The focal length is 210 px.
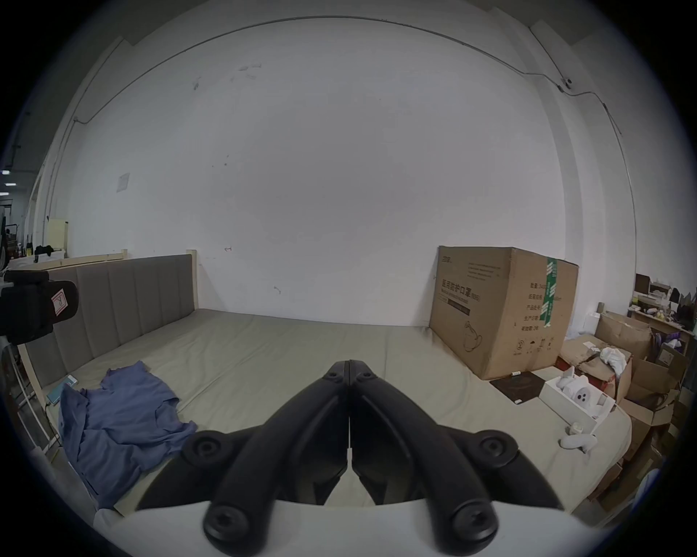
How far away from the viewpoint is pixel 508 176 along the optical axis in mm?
1062

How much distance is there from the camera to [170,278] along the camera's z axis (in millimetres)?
851

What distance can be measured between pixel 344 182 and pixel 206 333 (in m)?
1.06

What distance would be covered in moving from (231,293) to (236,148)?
3.041ft

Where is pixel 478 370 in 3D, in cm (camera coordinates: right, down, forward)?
(50.9, 35.9, 65.1)

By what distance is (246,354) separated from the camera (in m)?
0.69

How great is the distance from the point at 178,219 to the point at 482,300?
179.7 cm

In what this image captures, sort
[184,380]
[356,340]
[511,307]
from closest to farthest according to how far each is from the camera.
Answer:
[184,380] → [511,307] → [356,340]

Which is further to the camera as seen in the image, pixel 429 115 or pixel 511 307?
pixel 429 115

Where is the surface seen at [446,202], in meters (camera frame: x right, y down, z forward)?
(0.592, -0.463, 1.103)

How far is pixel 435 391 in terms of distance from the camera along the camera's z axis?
22.23 inches

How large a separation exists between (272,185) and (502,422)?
146.0 centimetres

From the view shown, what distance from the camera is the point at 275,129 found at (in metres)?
1.01

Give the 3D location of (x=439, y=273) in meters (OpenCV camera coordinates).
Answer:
(0.536, -0.032, 1.134)

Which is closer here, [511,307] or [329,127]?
[511,307]

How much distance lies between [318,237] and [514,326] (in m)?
1.02

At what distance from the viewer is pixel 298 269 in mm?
1141

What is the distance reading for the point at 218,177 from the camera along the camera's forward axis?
40.89 inches

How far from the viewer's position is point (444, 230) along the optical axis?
3.708 ft

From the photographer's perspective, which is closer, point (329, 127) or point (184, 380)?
point (184, 380)

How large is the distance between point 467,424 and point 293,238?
113.4 centimetres

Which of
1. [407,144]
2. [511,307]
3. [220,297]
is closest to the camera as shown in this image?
[511,307]

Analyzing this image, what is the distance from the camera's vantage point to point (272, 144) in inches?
40.36
